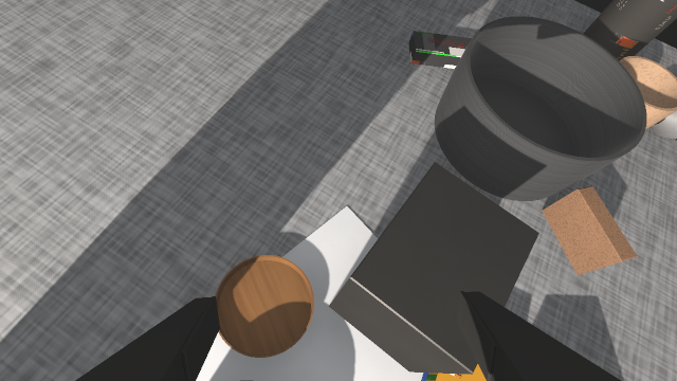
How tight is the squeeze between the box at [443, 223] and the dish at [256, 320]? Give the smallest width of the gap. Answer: ~0.012 m
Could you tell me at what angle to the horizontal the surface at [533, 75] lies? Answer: ~86 degrees
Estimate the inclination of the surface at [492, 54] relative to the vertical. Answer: ~3 degrees
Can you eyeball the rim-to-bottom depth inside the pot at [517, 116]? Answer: ~0.076 m
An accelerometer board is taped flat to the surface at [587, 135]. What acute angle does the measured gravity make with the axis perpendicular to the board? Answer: ~86 degrees
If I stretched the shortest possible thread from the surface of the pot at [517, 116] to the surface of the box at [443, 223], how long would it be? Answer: ~0.080 m
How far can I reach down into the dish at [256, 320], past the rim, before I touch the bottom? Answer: ~0.010 m
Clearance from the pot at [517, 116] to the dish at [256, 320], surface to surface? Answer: ~0.182 m
